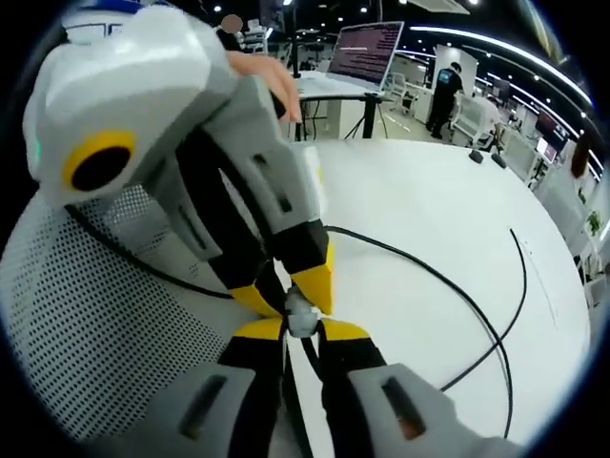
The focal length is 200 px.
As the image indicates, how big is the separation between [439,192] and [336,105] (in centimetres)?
197.9

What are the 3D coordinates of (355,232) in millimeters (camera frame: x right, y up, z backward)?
(76, -1, -301)

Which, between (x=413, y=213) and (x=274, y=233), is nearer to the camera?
(x=274, y=233)

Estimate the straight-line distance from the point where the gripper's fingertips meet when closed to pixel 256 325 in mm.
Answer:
45

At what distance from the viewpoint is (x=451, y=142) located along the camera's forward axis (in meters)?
2.438

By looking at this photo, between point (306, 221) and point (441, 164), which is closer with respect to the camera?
point (306, 221)

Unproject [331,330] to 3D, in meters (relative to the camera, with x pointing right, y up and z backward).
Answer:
(0.013, -0.049, -0.091)

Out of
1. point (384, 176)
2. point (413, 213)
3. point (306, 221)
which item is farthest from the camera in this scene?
point (384, 176)

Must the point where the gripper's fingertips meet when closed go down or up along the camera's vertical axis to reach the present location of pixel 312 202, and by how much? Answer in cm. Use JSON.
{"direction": "up", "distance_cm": 7.3}

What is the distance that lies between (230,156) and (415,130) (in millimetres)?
3959

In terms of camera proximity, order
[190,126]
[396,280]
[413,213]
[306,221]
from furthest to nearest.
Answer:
[413,213]
[396,280]
[306,221]
[190,126]

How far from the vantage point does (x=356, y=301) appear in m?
0.229

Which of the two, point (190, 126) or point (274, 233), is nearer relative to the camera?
point (190, 126)

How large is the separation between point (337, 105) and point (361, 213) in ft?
6.752

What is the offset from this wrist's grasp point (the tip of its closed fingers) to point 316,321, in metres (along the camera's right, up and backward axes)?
(0.002, 0.009, 0.015)

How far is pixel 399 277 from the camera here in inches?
9.80

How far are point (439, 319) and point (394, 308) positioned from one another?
72mm

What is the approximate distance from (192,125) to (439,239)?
1.188 feet

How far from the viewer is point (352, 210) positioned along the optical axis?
1.092 ft

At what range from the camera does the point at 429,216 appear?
0.330 meters

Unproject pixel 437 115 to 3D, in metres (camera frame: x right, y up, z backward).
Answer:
(2.285, 2.003, -2.504)

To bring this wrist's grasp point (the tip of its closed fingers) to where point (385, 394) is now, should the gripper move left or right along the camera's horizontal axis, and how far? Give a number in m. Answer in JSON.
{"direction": "right", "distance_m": 0.020}

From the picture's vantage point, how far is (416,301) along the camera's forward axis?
0.733 ft

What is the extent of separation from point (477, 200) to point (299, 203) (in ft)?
1.747

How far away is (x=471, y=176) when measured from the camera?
1.490ft

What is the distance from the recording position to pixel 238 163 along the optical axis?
75mm

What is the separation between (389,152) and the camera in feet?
1.613
